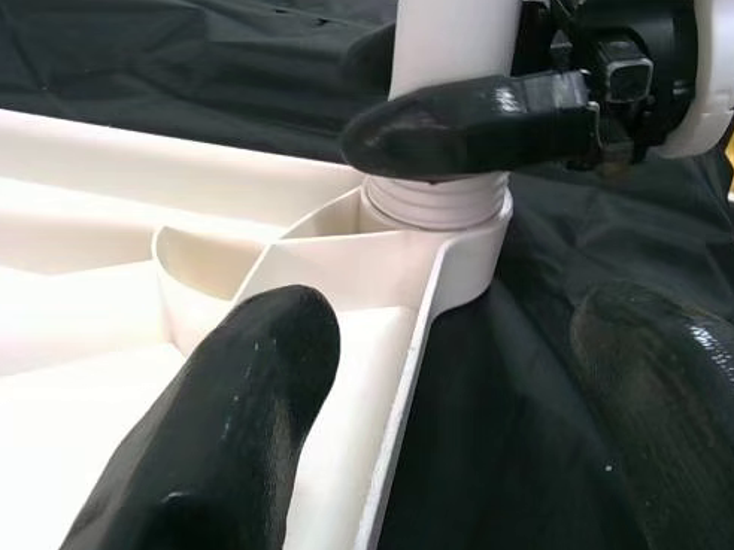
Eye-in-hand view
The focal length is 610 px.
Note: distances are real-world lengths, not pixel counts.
<question>Say how far pixel (434, 118) is from pixel (151, 319).</question>
<answer>approx. 107 millimetres</answer>
<question>Pixel (151, 319) closer than 300 millimetres to the lens? (yes/no)</question>
<answer>yes</answer>
<question>camera to pixel (469, 5) distance pls</question>
<answer>approx. 176 millimetres</answer>
<question>For this image, determine the depth of pixel (694, 351).</question>
<answer>approx. 67 millimetres</answer>
<question>When you look at this picture and think about how far things are from the camera, which would you say is nearer, pixel (255, 170) or pixel (434, 118)?</question>
<answer>pixel (434, 118)</answer>
<question>100 millimetres — is pixel (51, 128) closer than that to the camera? (yes/no)</question>
<answer>no</answer>
